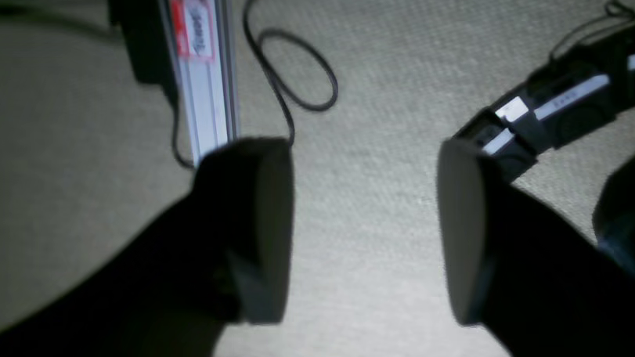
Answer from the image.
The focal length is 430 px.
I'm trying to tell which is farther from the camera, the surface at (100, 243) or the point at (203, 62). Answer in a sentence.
Comparing how far the surface at (100, 243) and the point at (203, 62) are from the camera, the farther is the surface at (100, 243).
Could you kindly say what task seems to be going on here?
The gripper is open over an empty patch of the surface, so the exact task isn't clear.
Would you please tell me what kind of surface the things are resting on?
They are on a plain, grey, slightly speckled surface.
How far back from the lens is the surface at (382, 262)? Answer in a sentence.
From where the picture was taken, the surface at (382, 262) is about 32.5in away.
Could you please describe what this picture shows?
Two dark, blurry gripper fingers reach over a grey surface, with a silver and black object bearing a red and white label at the upper left, a black object at the right, and thin black cable nearby.
